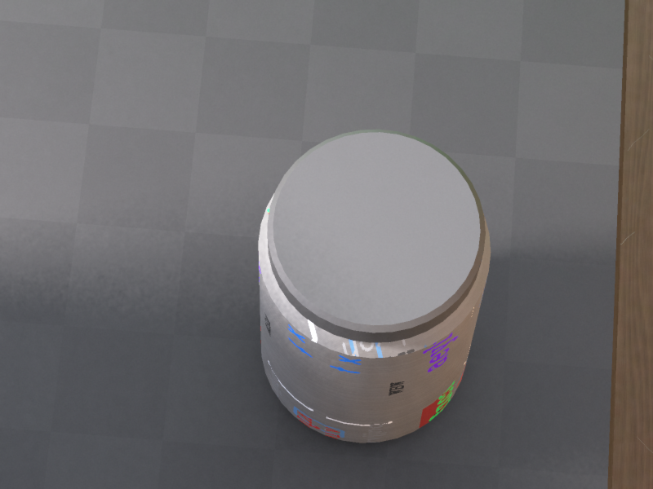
Please estimate how far the jar at (370, 284) lies from the spot at pixel (467, 347).
3.4 in

Please verify whether the lens is less than 70 in from the spot at pixel (366, 279).
yes

For the log: distance between the spot at pixel (366, 279) and the spot at pixel (138, 413)?
6.3 in

Depth comparison between the spot at pixel (637, 307) and the jar at (370, 284): which is farther?
the spot at pixel (637, 307)

Give the depth of the spot at pixel (138, 413) relative to the camera.
36.2 in

At what distance from the camera does the spot at pixel (399, 372) appear?
32.6 in

